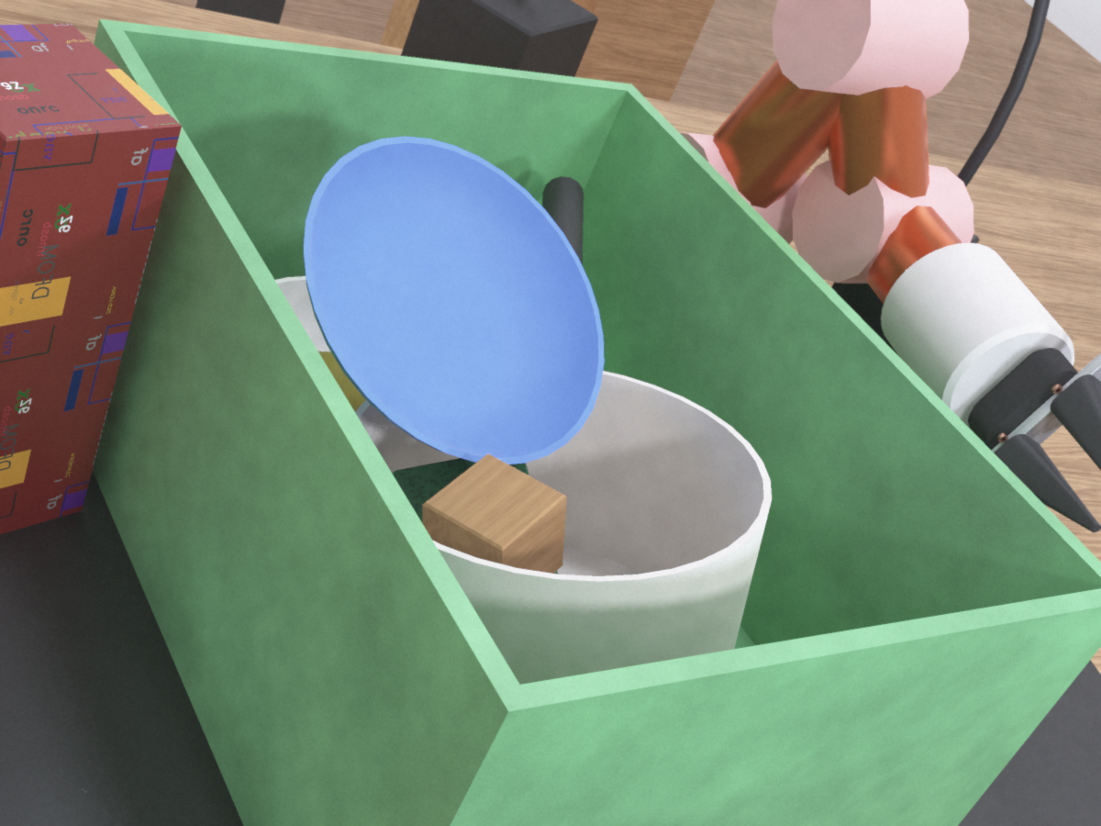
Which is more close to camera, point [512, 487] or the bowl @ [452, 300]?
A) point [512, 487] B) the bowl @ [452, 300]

A

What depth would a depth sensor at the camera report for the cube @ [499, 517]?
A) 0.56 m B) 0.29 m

A

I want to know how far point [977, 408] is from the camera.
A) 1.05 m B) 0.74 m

B

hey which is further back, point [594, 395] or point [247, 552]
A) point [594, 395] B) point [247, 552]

A

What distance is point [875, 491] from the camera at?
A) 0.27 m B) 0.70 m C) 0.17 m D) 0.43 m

B

